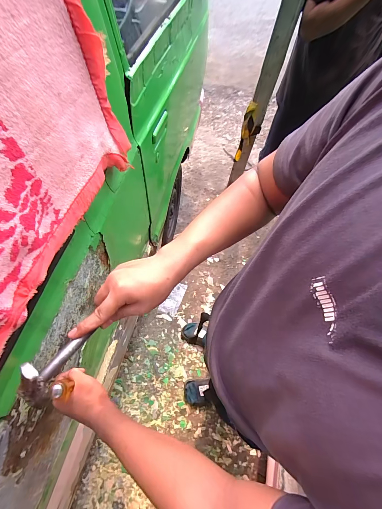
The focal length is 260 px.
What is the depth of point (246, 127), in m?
1.356
